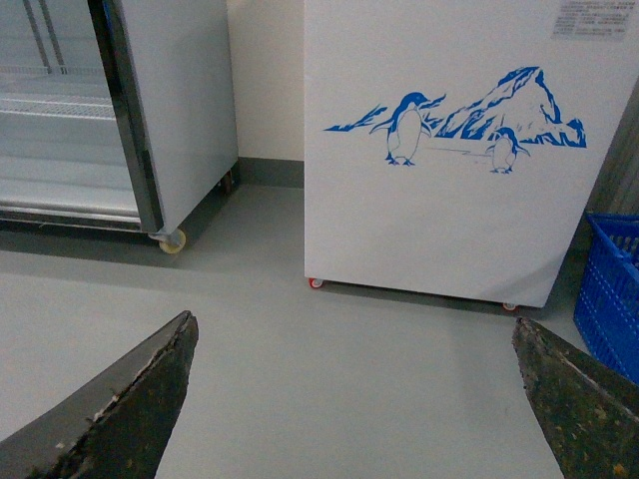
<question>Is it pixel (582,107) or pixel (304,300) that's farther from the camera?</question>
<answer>Pixel (304,300)</answer>
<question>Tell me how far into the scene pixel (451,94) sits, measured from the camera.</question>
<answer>60.8 cm</answer>
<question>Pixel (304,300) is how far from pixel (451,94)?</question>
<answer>50.4 cm</answer>
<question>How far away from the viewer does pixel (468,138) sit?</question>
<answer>63.5 cm</answer>
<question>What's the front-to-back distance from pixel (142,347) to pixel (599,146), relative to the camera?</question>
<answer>52.1 cm</answer>
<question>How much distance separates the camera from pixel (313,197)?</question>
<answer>74.9 cm</answer>
